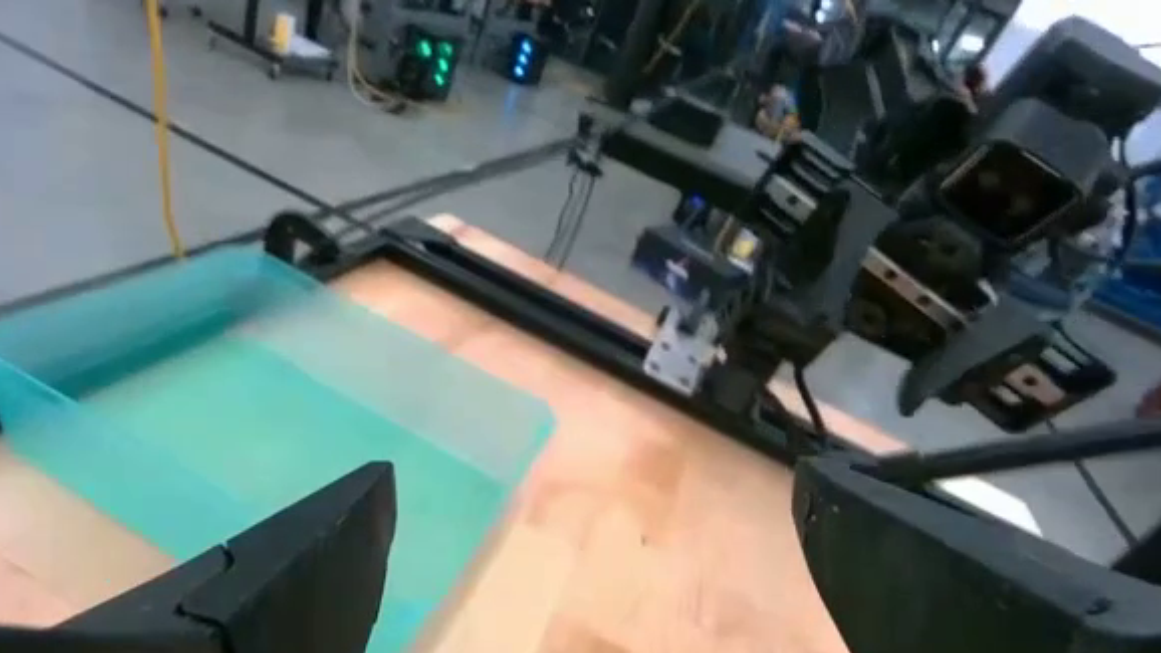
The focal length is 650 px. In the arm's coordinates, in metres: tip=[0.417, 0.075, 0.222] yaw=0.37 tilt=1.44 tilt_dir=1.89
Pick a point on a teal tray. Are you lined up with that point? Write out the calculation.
Teal tray: pixel (250, 424)
Where the gripper would land if it went straight down: below the image
Error right in the image: about -0.125 m
Error up in the image: about 0.256 m
Image right, in the arm's axes = (cos(yaw), sin(yaw)) = (cos(0.37), sin(0.37)) = (0.932, 0.362)
Image up, in the arm's axes = (-sin(yaw), cos(yaw)) = (-0.362, 0.932)
Move = error right * image right + error up * image up = -0.125 * (0.932, 0.362) + 0.256 * (-0.362, 0.932) = (-0.209, 0.193) m
New position = tip + move = (0.417, 0.075) + (-0.209, 0.193) = (0.208, 0.268) m
Distance to move = sqrt((-0.209)^2 + 0.193^2) = 0.284 m
Lined up (within 0.02 m)? 0.284 >= 0.02, so no
